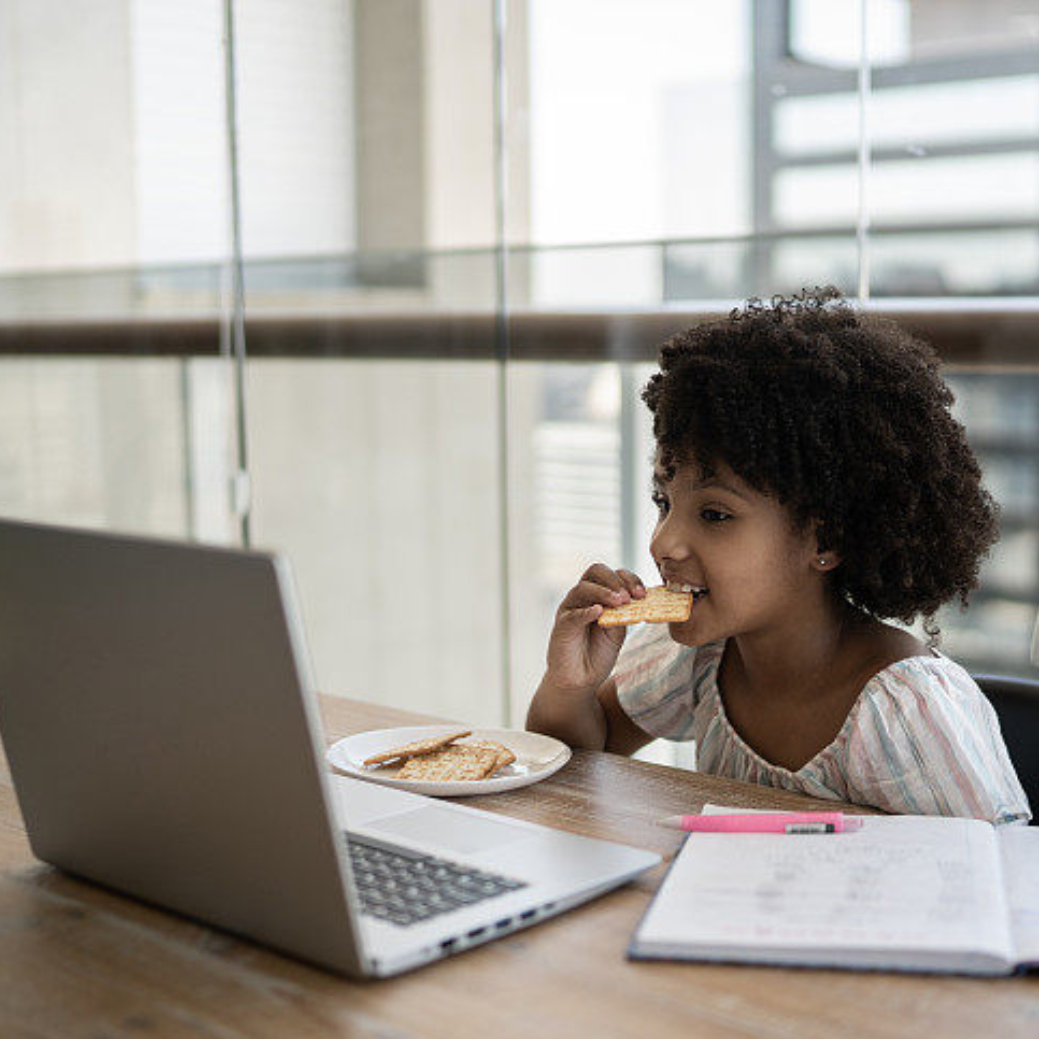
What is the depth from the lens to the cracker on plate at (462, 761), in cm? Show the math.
Edges: (394, 766), (516, 758)
True size across the view ~ 11.0 cm
Size in the image = sqrt((516 - 394)**2 + (766 - 758)**2) = 122 px
Focal length ~ 1530 px
Depth = focal length * true size / size in the image = 1530 * 11.0 / 122 = 138.0 cm
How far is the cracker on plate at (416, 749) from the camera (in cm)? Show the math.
Edges: (362, 765), (470, 734)
True size across the view ~ 10.5 cm
Size in the image = sqrt((470 - 362)**2 + (765 - 734)**2) = 112 px
Depth = focal length * true size / size in the image = 1530 * 10.5 / 112 = 143.4 cm
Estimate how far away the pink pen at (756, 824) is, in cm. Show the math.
Edges: (677, 823), (858, 823)
True size across the view ~ 13.8 cm
Size in the image = 858 - 677 = 181 px
Depth = focal length * true size / size in the image = 1530 * 13.8 / 181 = 116.7 cm
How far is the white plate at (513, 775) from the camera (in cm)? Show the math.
Edges: (327, 759), (571, 759)
True size across the view ~ 22.9 cm
Size in the image = 571 - 327 = 244 px
Depth = focal length * true size / size in the image = 1530 * 22.9 / 244 = 143.6 cm
